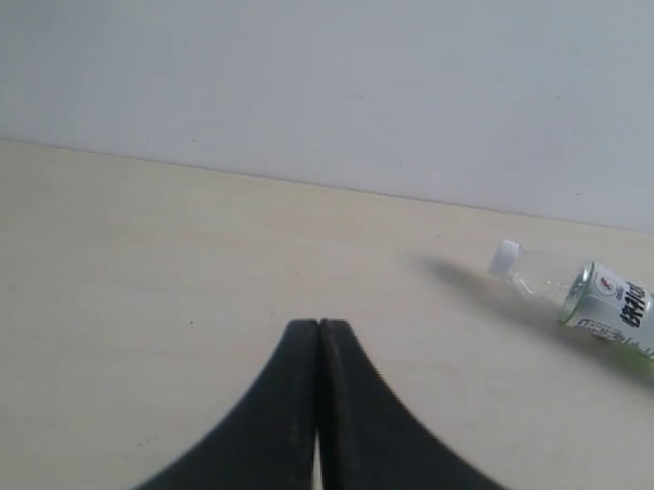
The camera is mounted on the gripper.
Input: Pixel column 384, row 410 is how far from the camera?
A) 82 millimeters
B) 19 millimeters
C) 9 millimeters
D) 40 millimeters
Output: A
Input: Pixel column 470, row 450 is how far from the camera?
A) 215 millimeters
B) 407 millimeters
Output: B
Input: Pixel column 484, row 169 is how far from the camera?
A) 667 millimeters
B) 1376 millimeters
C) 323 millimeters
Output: A
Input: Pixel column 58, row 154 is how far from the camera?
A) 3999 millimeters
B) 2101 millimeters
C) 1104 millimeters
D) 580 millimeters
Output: D
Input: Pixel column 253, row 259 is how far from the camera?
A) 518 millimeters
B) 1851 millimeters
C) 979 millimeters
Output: A
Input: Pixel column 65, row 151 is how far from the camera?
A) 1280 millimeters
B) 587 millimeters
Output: B
